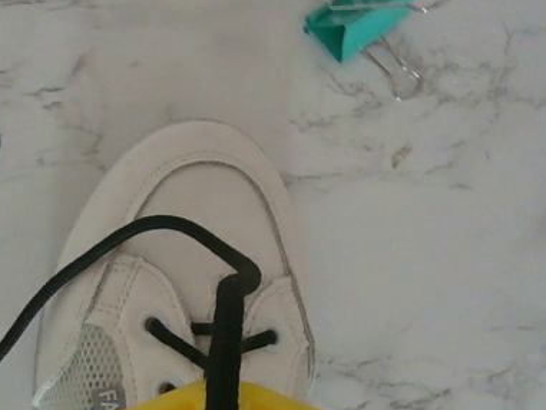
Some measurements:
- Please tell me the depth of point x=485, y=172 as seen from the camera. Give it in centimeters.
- About 28.2 cm from the camera.
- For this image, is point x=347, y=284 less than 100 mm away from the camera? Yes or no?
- no
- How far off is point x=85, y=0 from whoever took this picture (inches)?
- I'd say 9.4 in.
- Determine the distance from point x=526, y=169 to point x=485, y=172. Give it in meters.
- Estimated: 0.025 m.
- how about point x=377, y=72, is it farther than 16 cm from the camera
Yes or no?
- yes
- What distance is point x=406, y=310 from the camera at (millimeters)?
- 246 mm, roughly.
